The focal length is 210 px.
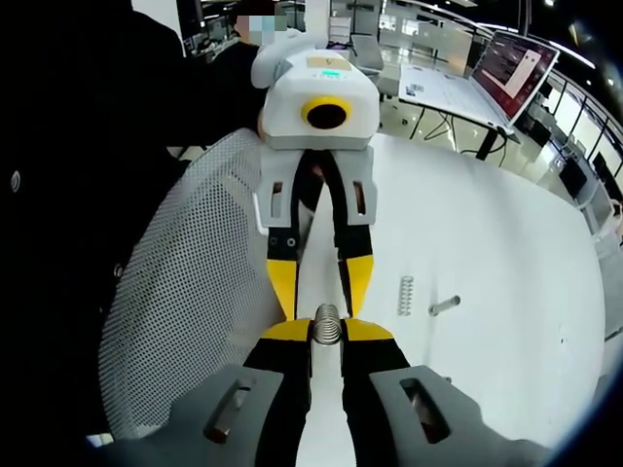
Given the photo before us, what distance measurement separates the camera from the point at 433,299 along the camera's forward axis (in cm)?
24.3

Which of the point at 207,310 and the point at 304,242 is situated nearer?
the point at 207,310

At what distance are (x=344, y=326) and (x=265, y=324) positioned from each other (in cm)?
18.1

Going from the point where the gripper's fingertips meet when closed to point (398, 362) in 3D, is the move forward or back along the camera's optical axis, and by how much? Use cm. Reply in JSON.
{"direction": "back", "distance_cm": 6.4}

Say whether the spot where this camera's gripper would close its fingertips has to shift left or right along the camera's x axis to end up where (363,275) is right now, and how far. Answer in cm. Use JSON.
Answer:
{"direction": "right", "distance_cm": 2.7}

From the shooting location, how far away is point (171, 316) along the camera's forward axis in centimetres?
14.8

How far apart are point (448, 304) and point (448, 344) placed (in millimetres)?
75

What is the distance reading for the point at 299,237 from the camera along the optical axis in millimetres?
140

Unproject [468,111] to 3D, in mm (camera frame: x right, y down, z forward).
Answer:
(293, -233, 275)

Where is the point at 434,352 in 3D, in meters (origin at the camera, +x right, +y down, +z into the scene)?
(0.149, 0.159, 0.201)

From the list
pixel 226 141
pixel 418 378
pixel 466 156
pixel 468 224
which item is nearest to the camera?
pixel 418 378

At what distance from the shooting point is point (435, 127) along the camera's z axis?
1845 millimetres

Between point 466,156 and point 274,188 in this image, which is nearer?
point 274,188

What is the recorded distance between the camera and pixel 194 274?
17.4cm

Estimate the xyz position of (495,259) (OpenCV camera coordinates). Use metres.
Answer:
(0.316, 0.053, 0.266)

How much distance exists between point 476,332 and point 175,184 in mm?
407

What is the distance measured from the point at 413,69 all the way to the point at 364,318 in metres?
0.637

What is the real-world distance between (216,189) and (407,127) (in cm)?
213.2

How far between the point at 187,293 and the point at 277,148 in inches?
6.25

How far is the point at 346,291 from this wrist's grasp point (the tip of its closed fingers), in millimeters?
29

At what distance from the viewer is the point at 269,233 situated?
0.136 m

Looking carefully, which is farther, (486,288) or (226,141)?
(486,288)

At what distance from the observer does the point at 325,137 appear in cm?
12.6

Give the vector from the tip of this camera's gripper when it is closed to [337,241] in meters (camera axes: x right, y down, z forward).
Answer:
(0.009, -0.053, 0.021)

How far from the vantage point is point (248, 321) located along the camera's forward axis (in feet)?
0.753

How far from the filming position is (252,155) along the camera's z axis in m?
0.215

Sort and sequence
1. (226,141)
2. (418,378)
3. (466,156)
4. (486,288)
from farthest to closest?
(466,156)
(486,288)
(226,141)
(418,378)
